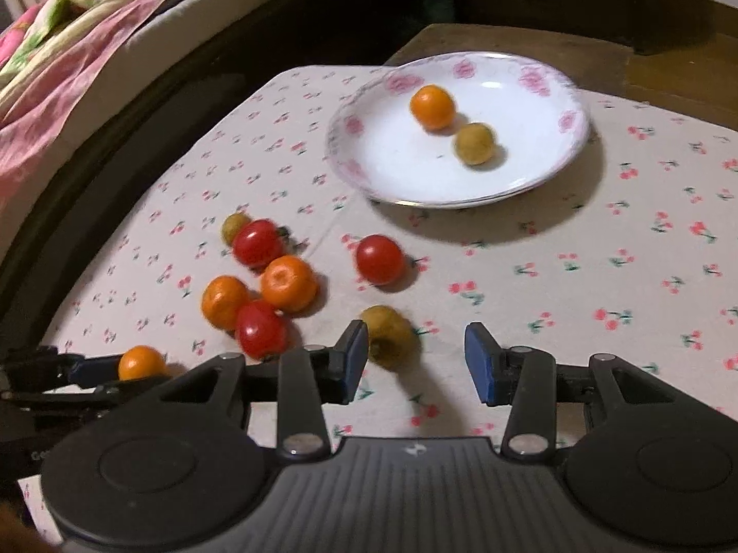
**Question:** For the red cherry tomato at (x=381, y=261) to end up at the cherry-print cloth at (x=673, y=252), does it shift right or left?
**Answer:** right

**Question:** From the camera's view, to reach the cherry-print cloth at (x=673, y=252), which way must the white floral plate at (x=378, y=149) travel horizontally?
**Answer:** right

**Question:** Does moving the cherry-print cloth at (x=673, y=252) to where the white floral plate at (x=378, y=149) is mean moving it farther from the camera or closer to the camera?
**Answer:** farther

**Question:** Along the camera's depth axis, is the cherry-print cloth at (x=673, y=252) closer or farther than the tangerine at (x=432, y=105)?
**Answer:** closer

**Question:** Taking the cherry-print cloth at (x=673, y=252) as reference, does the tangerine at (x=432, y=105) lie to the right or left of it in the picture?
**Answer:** left

